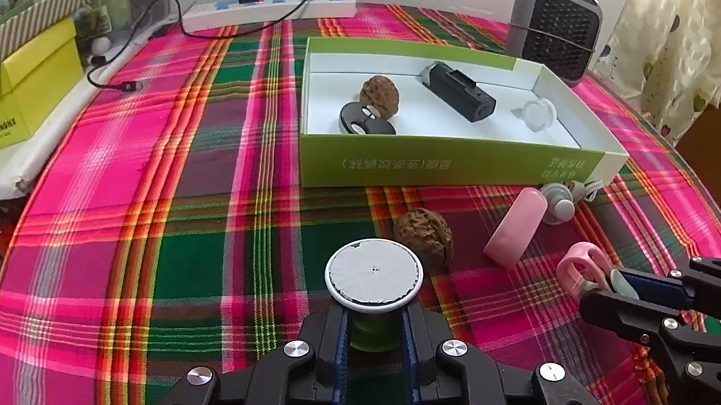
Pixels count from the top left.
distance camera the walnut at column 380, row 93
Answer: 20.3 cm.
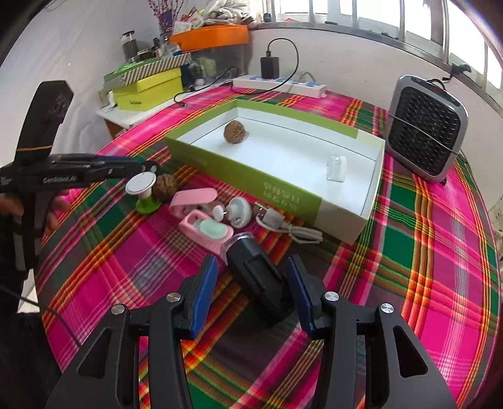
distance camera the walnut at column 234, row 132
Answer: 23.5 cm.
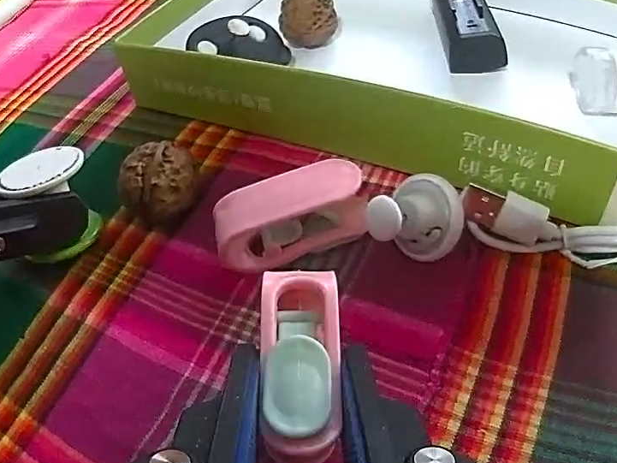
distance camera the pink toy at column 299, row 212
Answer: 14.8 cm.
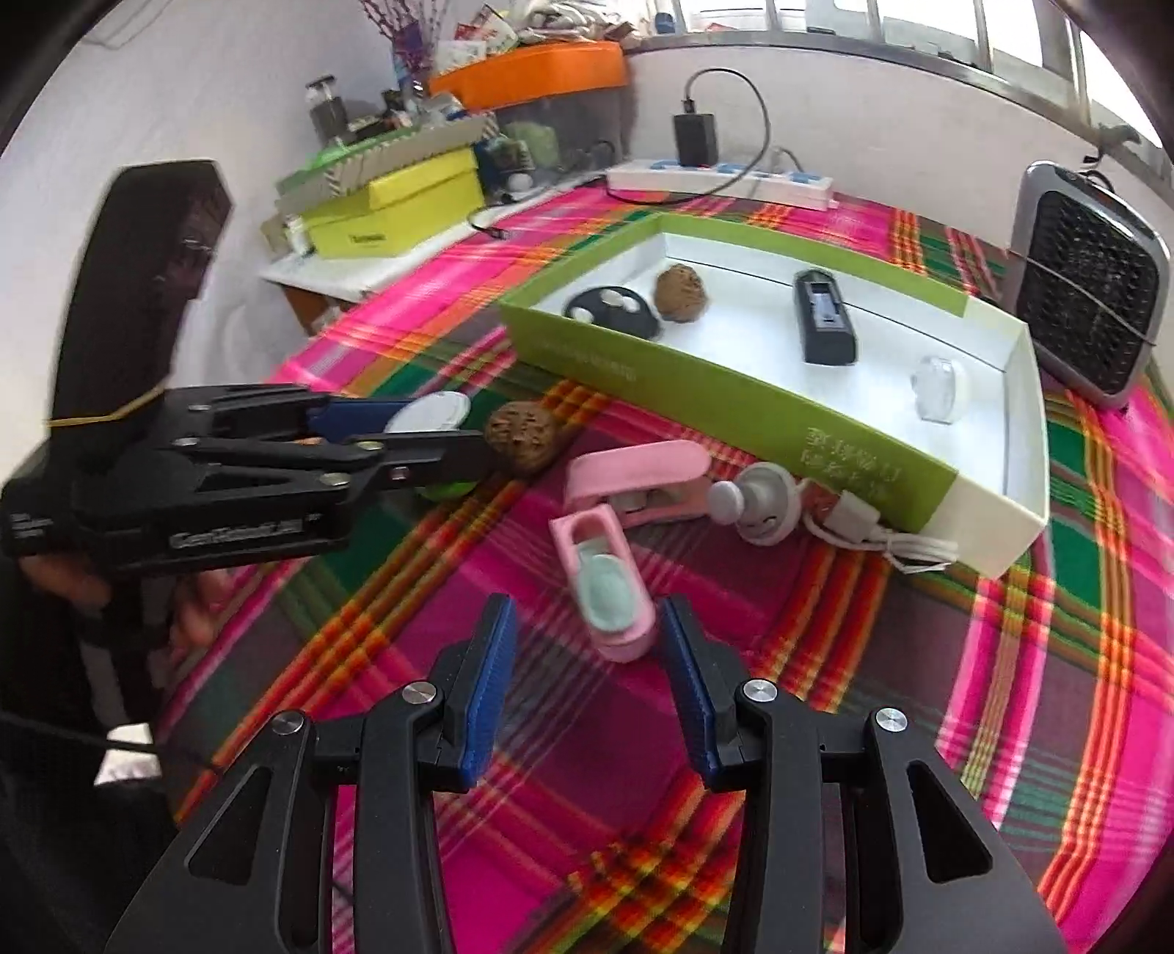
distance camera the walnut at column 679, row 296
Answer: 20.8 cm.
